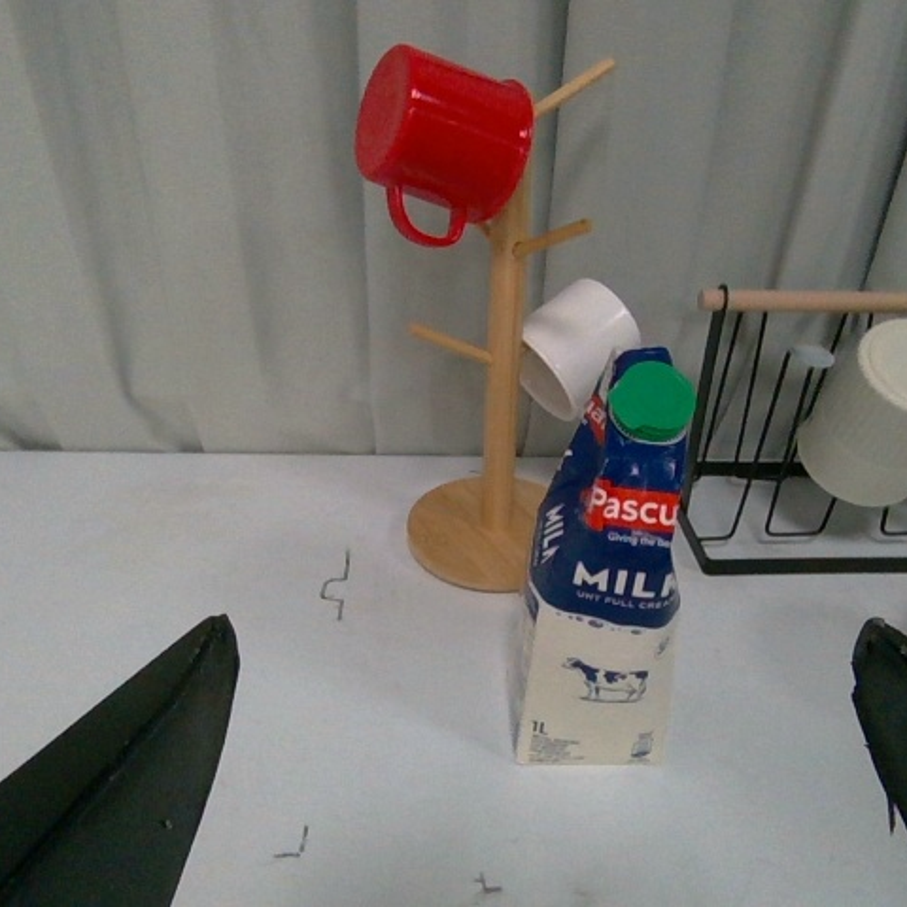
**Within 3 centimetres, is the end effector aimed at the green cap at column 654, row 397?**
no

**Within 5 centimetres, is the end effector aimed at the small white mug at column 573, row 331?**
no

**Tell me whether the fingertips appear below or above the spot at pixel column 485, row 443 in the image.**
below

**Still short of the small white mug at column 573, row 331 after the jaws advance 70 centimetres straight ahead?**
no

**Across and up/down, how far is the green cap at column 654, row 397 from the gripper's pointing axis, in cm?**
right: 6.4 centimetres, then down: 5.1 centimetres

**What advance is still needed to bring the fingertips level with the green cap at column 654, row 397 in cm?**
approximately 18.3 centimetres

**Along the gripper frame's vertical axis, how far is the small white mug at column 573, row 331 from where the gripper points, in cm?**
down: 9.3 centimetres

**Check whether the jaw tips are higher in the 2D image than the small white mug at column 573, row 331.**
no

